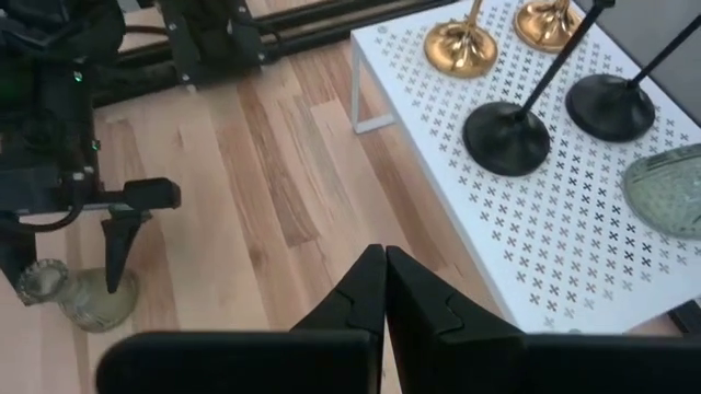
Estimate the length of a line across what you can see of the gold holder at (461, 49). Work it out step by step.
Real size ≈ 6.1 cm
Opposite edges: (426, 54), (488, 34)
Size in the image = √((488 - 426)² + (54 - 34)²) = 65 px
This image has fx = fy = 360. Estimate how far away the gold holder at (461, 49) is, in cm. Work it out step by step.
Depth = focal length × real size / size in the image = 360 × 6.1 / 65 = 33.8 cm
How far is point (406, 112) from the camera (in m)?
0.298
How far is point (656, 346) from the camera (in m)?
0.034
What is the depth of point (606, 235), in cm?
25.3
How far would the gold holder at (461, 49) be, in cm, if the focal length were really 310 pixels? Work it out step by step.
Depth = focal length × real size / size in the image = 310 × 6.1 / 65 = 29.1 cm
